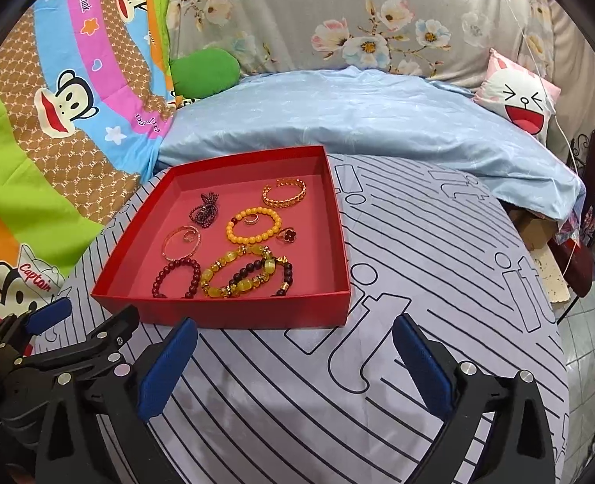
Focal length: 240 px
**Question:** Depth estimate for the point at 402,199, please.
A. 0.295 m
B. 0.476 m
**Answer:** A

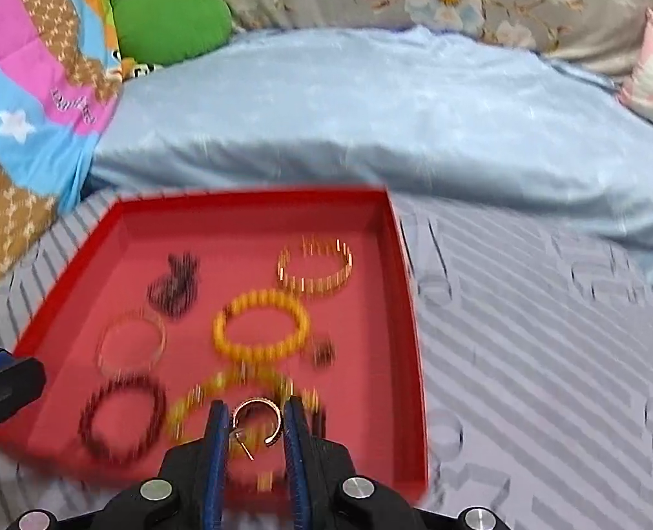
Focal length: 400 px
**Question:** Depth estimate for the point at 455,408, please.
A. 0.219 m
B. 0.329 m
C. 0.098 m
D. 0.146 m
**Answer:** A

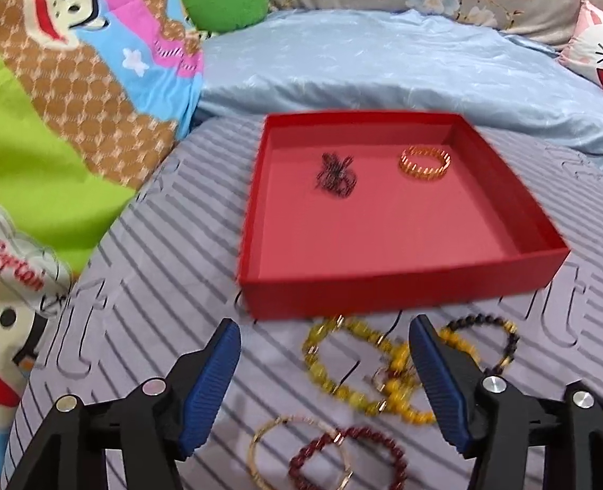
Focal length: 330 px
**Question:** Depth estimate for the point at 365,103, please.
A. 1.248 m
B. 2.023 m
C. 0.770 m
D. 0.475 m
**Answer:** D

